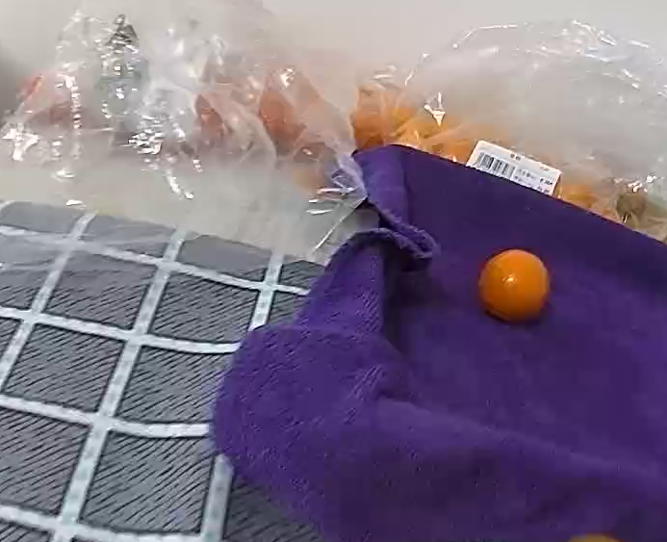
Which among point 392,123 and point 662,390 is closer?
point 662,390

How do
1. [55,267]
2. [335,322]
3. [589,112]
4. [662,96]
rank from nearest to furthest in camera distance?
[335,322] → [55,267] → [662,96] → [589,112]

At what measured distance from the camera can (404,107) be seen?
1.269ft

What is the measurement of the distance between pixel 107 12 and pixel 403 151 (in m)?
0.194

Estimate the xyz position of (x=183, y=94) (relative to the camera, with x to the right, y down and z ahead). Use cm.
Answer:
(-7.6, -9.4, 29.1)

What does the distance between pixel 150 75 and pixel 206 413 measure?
0.195 m

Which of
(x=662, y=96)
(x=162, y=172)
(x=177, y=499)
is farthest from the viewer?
(x=662, y=96)

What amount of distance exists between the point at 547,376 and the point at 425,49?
30.2cm

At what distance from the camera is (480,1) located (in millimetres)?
415

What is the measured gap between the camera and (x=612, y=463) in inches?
5.94

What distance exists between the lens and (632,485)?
5.84 inches

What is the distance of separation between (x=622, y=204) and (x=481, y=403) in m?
0.259

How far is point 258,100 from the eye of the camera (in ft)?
0.983

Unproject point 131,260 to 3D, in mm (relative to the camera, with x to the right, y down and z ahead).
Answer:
(-80, -8, 230)

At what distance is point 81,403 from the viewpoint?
0.173m

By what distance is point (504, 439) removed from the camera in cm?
14.7

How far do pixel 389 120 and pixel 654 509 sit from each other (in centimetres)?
29.9

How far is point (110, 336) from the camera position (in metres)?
0.200

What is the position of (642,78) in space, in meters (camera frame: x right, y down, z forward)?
(0.197, -0.144, 0.349)

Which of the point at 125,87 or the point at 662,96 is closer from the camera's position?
the point at 125,87

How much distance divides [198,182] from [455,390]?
0.149m

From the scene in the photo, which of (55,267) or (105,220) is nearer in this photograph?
(55,267)

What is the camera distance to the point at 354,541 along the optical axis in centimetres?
14.6
